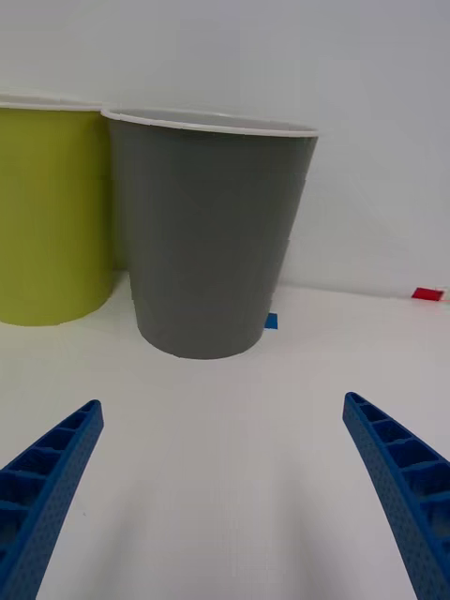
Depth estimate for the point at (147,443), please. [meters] 0.297
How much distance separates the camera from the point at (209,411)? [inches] 13.2
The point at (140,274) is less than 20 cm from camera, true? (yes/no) no
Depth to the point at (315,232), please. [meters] 0.531
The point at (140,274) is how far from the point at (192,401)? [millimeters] 134
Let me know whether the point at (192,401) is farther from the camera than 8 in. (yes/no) yes
